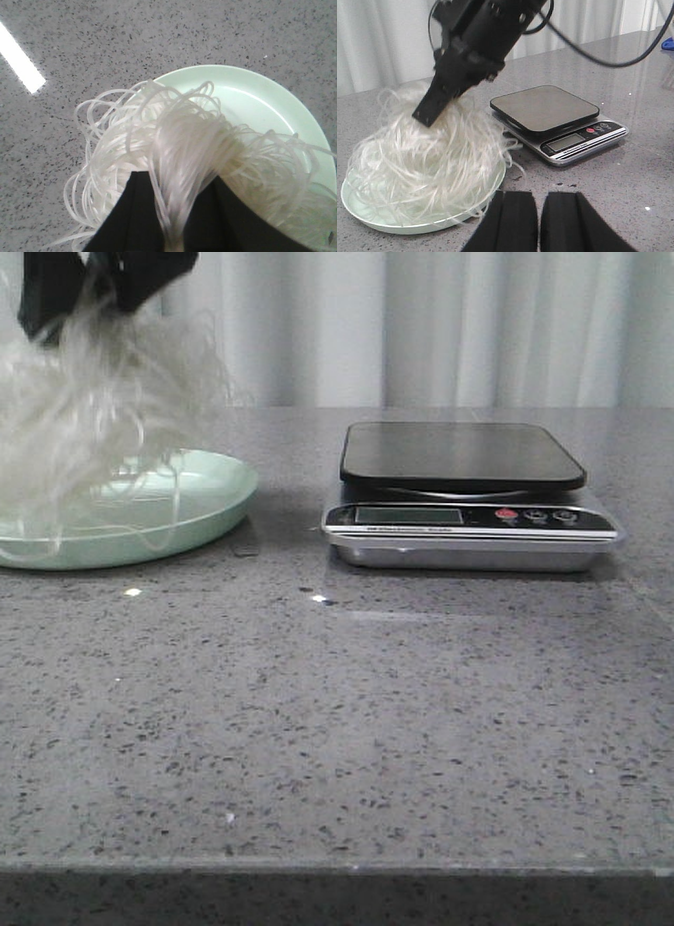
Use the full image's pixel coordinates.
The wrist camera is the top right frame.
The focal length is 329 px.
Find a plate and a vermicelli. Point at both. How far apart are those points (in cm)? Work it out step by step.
Plate: at (391, 227), depth: about 31.5 cm
Vermicelli: at (426, 161), depth: about 32.9 cm
Difference across the image: about 6.7 cm
Depth difference = 32.9 - 31.5 = 1.4 cm
Total distance = sqrt(difference across the image^2 + depth difference^2) = sqrt(6.7^2 + 1.4^2) = 6.8 cm
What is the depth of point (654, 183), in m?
0.409
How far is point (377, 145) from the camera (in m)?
0.346
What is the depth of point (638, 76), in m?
0.765
